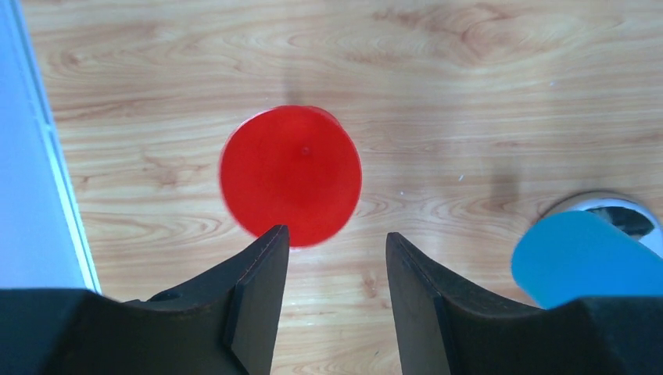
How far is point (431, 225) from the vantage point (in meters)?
0.37

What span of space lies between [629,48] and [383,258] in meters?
0.32

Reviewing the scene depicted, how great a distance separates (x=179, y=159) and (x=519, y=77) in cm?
35.7

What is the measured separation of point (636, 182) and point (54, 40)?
2.008ft

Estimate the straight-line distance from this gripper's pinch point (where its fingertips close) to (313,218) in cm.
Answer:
5.3

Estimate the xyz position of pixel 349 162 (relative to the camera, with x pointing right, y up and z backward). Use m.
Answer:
(0.007, 0.016, -0.190)

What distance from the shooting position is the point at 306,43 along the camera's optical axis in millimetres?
324

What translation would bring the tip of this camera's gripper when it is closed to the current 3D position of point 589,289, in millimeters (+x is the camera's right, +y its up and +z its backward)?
(158, -43, -59)

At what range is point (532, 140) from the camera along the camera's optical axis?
347 millimetres

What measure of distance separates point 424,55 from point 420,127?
7.0 cm

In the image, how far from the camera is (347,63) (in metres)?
0.33

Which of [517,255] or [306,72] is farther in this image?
[306,72]

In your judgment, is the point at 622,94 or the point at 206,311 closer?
the point at 206,311

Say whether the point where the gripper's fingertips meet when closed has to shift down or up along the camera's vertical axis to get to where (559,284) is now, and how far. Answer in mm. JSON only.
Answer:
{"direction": "down", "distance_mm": 46}

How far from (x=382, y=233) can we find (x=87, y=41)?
1.164 feet

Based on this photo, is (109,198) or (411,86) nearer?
(411,86)

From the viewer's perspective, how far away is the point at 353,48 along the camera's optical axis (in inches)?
12.78

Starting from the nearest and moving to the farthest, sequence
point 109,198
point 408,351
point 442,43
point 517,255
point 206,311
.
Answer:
point 206,311, point 408,351, point 517,255, point 442,43, point 109,198

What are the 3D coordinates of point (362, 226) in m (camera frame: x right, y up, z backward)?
(0.027, -0.039, -0.374)

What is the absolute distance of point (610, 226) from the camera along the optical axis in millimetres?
239

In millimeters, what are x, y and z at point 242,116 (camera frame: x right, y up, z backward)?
(-97, 76, -343)

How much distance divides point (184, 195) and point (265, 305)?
30.5 cm

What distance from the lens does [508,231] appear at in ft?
1.23

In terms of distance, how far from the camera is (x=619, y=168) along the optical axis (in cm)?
35.3

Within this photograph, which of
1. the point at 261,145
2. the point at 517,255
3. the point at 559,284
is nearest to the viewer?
the point at 261,145

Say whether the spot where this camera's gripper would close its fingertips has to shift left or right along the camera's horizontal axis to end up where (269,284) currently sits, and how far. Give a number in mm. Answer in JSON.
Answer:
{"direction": "left", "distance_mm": 20}

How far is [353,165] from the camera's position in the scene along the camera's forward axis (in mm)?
190
